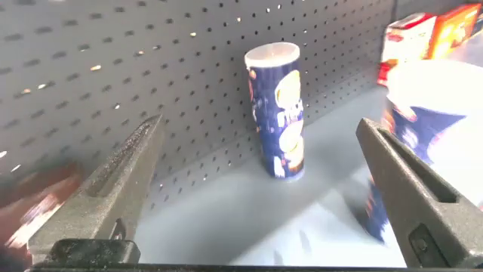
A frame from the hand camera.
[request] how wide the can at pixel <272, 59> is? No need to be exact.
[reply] The real-world width of the can at pixel <272, 59> is close to 7cm.
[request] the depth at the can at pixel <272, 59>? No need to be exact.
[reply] The can at pixel <272, 59> is at a depth of 30cm.
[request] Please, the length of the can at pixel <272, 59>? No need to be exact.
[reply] The overall length of the can at pixel <272, 59> works out to 21cm.
